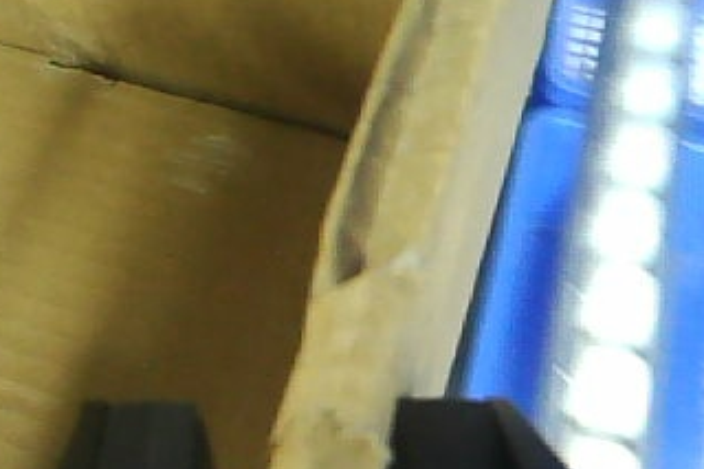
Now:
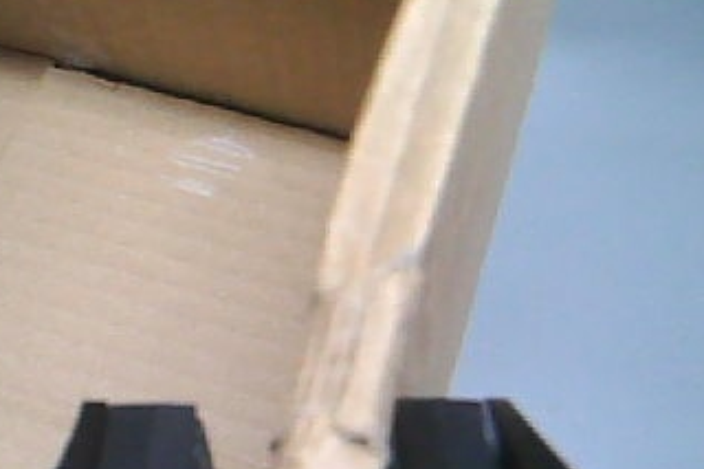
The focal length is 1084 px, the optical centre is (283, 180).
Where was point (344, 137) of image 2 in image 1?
[341, 136]
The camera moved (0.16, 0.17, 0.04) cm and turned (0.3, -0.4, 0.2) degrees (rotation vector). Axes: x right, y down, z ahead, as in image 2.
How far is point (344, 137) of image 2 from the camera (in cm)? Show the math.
Same point in image 1: (341, 136)
Lens distortion: small
Corrected for the turn = (341, 136) rotated by (-0.3, 0.4, -0.2) degrees = (348, 141)
Shift in x = 348 - 344 = 4 px, too small to triangulate
Depth by eye ~ 33.3 cm
